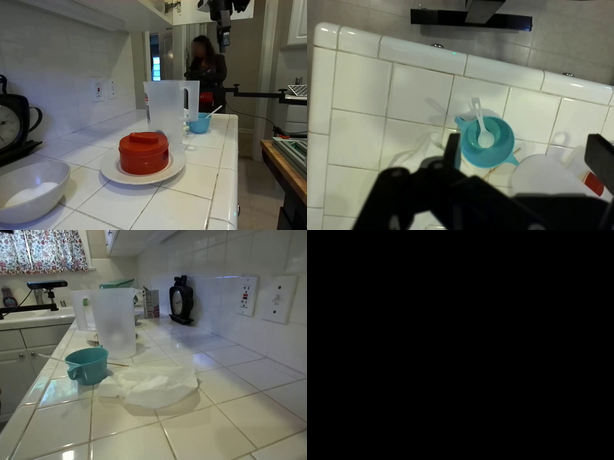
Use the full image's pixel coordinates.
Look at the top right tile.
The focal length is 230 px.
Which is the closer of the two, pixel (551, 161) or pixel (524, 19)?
pixel (551, 161)
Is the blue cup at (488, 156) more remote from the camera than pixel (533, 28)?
no
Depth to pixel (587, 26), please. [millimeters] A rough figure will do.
1313
